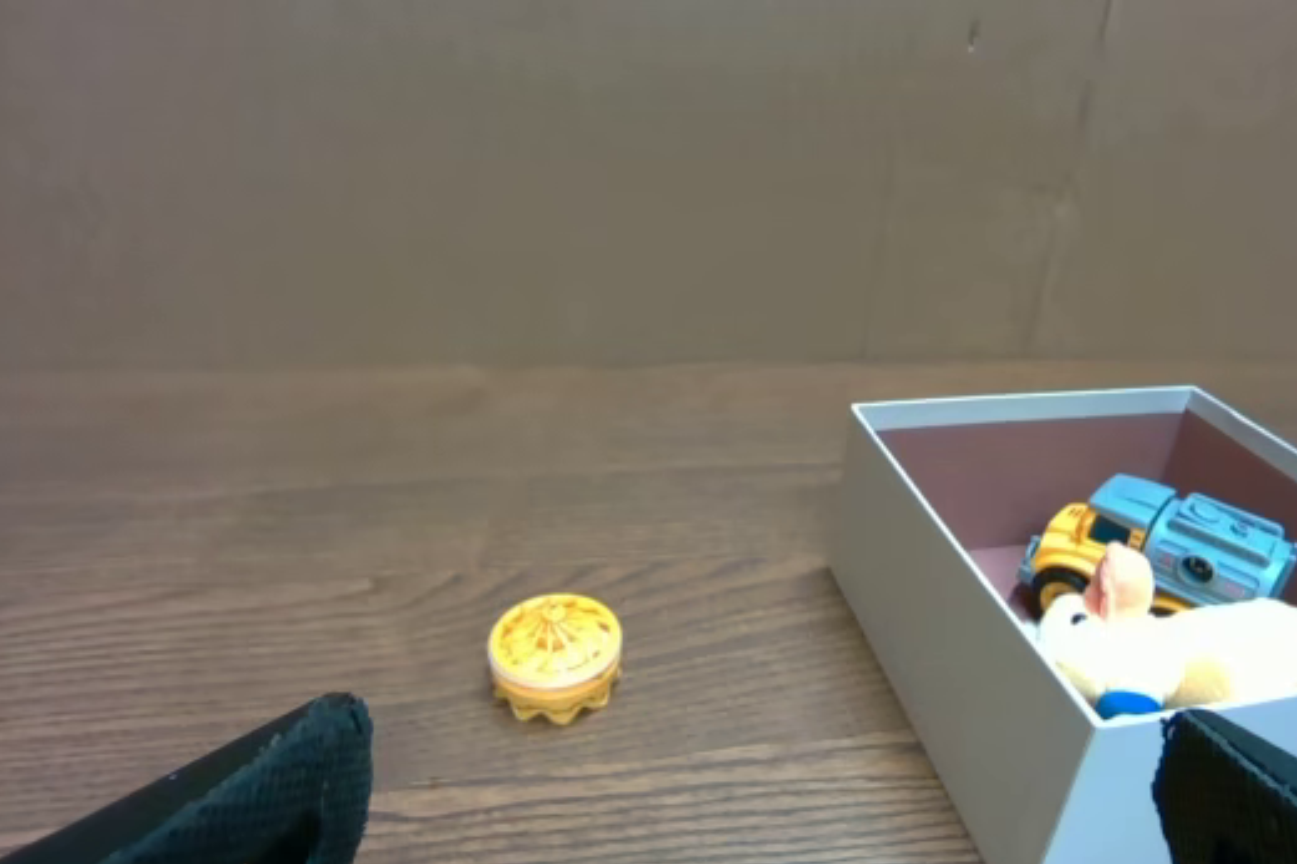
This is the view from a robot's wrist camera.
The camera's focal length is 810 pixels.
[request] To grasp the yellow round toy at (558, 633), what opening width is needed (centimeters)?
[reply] Close to 4.9 centimeters.
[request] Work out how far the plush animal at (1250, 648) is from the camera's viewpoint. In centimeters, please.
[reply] Depth: 28.6 centimeters.
